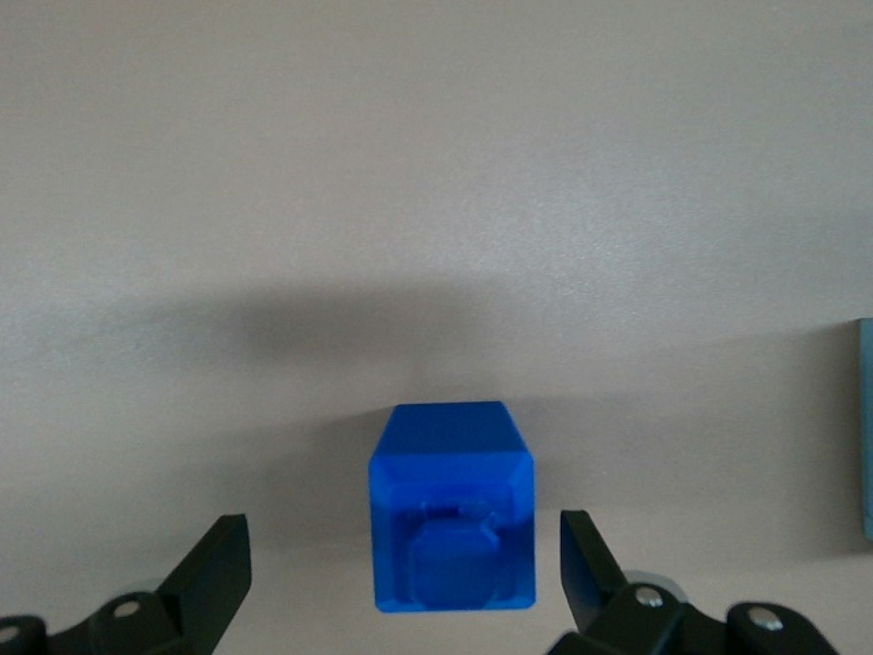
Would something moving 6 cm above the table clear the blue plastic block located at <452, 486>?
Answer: No
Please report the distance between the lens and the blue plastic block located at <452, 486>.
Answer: It's 14.2 cm away.
